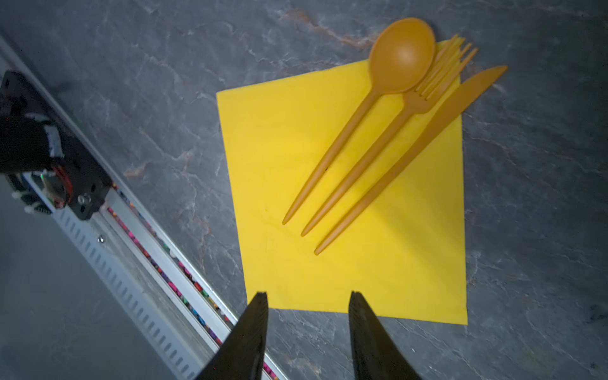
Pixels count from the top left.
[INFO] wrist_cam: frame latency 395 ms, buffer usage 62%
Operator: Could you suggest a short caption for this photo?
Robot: Orange-brown cutlery resting on a yellow square atop a dark, veined surface.
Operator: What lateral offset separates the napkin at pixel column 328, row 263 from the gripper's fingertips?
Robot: For the napkin at pixel column 328, row 263: 0.022 metres right.
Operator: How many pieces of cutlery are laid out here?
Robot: There are three pieces of cutlery.
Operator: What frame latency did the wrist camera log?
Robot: The logged frame latency was 395 ms.
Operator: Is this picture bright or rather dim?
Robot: It is rather dim, with the dark surface looking shadowy.
